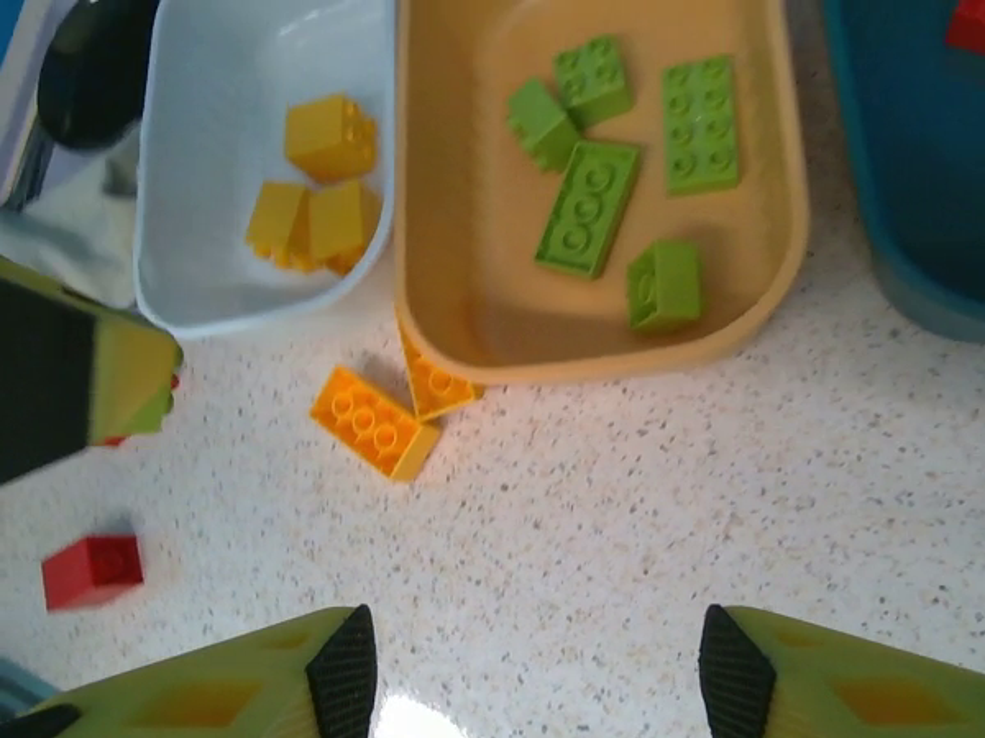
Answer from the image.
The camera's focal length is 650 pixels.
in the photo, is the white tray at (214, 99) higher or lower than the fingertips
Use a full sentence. The white tray at (214, 99) is higher in the photo.
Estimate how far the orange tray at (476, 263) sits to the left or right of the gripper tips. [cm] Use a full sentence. The lateral offset of the orange tray at (476, 263) from the gripper fingertips is 2.8cm to the left.
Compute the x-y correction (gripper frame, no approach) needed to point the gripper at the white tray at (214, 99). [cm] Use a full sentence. To line the gripper up with the white tray at (214, 99) in its own frame, it should move 19.7cm to the left and 6.5cm up.
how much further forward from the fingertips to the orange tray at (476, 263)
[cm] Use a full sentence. The orange tray at (476, 263) lies ahead of the gripper tips, along the gripper axis, by 25.4cm.
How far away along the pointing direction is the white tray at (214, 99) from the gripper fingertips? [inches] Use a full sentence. The remaining forward travel before the fingers are even with the white tray at (214, 99) is 14.4in.
